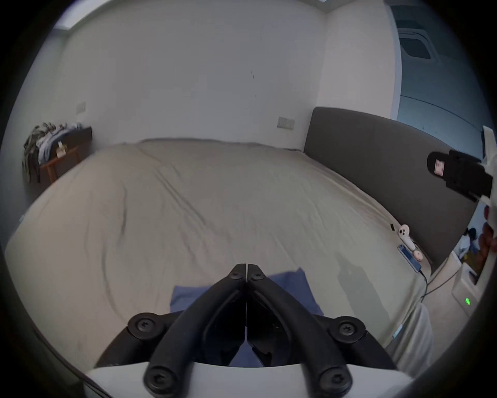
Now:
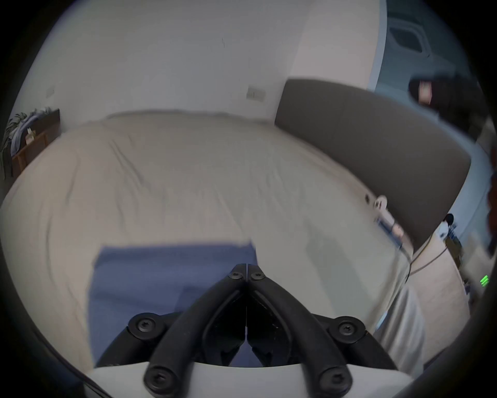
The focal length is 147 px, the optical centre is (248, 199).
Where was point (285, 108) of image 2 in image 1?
[313, 137]
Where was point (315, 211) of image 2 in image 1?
[349, 246]
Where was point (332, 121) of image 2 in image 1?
[359, 151]
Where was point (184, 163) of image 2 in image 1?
[239, 205]
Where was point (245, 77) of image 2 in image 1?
[275, 107]
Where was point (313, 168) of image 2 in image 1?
[345, 202]
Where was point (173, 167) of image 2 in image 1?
[232, 210]
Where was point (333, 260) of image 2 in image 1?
[363, 287]
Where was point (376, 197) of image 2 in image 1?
[400, 225]
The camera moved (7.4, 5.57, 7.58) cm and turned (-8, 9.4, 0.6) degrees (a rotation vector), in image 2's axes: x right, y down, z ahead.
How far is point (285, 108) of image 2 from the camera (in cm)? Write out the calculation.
Match in image 1: (313, 137)
Lens distortion: too large to triangulate
Depth by eye: about 113.3 cm
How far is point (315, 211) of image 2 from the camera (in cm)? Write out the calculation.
Match in image 1: (349, 246)
Lens distortion: too large to triangulate
Depth by eye: about 35.5 cm
